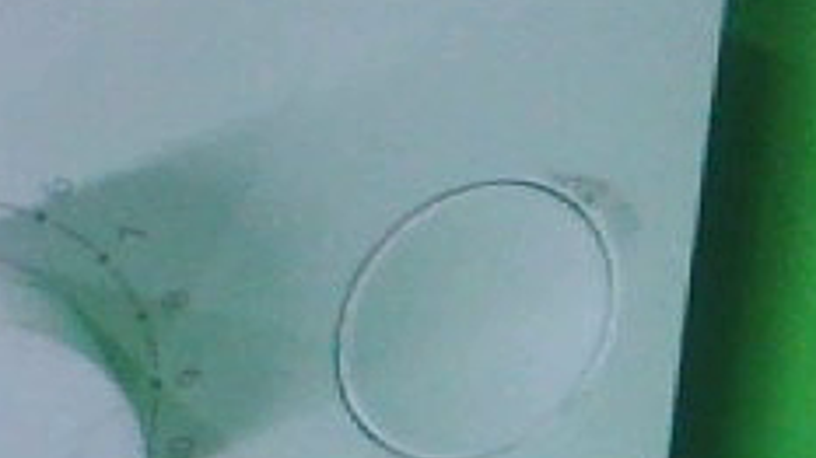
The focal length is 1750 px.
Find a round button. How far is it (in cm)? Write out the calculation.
Position in the image: (478, 323)
Endpoints: (365, 430), (585, 210)
Size in the image = sqrt((585 - 365)^2 + (430 - 210)^2) = 311 px
Real size: about 3.4 cm
Depth = focal length * real size / size in the image = 1750 * 3.4 / 311 = 19.1 cm
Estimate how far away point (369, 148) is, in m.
0.182
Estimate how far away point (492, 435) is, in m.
0.203
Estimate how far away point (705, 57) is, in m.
0.190
